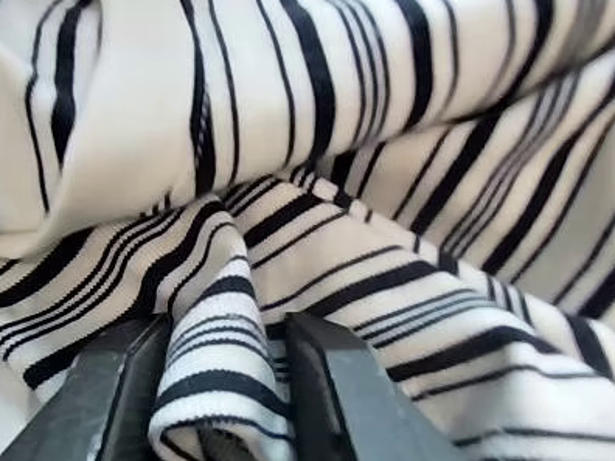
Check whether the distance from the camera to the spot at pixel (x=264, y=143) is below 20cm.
yes
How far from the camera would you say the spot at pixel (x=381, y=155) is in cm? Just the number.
11
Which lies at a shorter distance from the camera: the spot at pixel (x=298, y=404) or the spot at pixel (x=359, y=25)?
spot at pixel (x=298, y=404)
